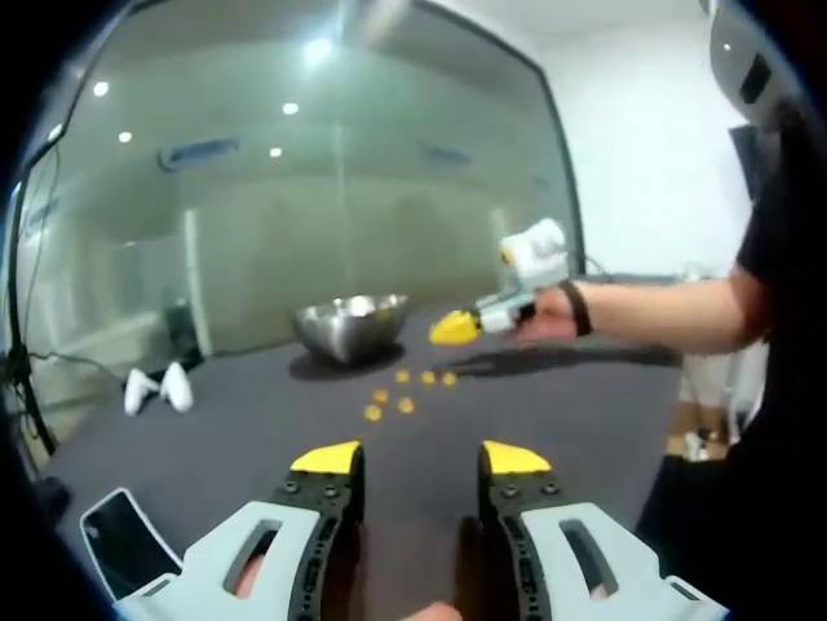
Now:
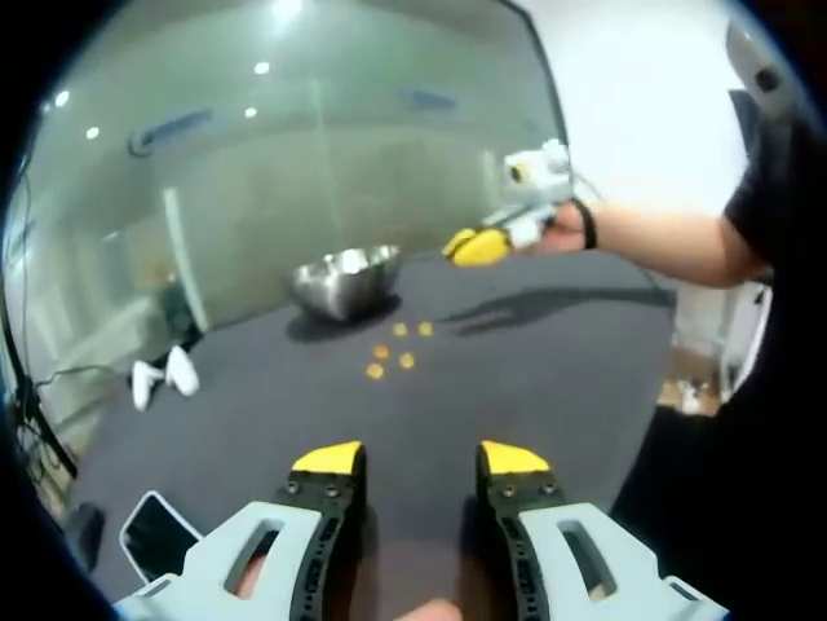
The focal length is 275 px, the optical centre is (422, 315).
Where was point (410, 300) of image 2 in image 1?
[414, 351]
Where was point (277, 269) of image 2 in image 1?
[286, 308]
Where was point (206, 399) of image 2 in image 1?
[198, 417]
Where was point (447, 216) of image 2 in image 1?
[458, 272]
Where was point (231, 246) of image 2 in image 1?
[244, 278]
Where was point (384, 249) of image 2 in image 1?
[393, 297]
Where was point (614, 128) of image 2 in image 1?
[622, 184]
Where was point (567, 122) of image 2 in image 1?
[578, 179]
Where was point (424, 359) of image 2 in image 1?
[424, 404]
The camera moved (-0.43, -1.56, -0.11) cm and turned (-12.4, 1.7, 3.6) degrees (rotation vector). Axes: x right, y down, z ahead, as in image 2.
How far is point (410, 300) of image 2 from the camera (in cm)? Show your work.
Same point in image 1: (414, 351)
Lens distortion: small
Corrected for the turn = (414, 351) rotated by (12.4, -1.7, -3.6) degrees = (406, 292)
Shift in y = 292 - 300 = -8 px, too small to triangulate
Depth by eye ≈ 46.5 cm
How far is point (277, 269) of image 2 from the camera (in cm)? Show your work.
Same point in image 1: (286, 308)
Lens distortion: too large to triangulate
Depth by eye ≈ 62.1 cm
